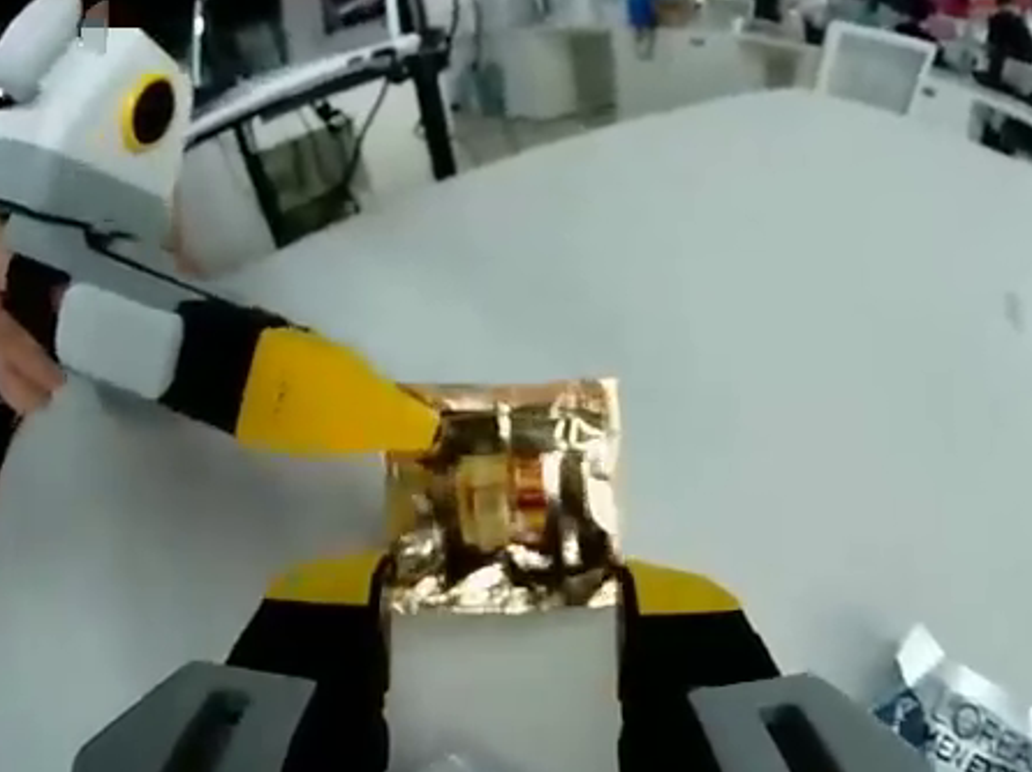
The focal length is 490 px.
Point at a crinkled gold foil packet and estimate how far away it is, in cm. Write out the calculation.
Position in the image: (503, 516)
Opposite edges: (387, 496), (614, 496)
Span in pixels = 614 − 387 = 227 px
Actual span ≈ 5.7 cm
Distance = focal length × actual span ÷ span in pixels = 490 × 5.7 ÷ 227 = 12.3 cm
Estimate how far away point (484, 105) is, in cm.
332.0
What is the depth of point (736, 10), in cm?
207.4
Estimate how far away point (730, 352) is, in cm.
19.9
